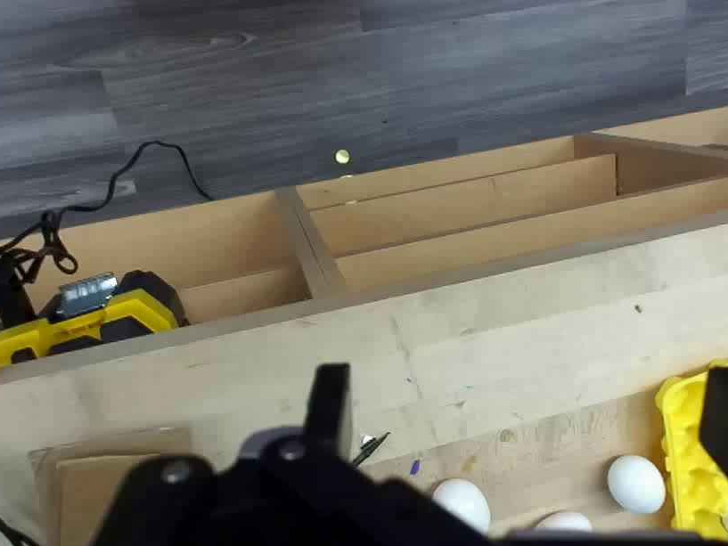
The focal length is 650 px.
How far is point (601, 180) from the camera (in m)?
1.082
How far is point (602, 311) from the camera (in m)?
0.540
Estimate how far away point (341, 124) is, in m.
1.333
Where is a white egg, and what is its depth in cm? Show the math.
Position in the image: (634, 475)
Edges: (608, 484), (664, 484)
Apparent size = 664 - 608 = 56 px
Physical size: about 4.9 cm
Distance = focal length * physical size / apparent size = 650 * 4.9 / 56 = 56.9 cm
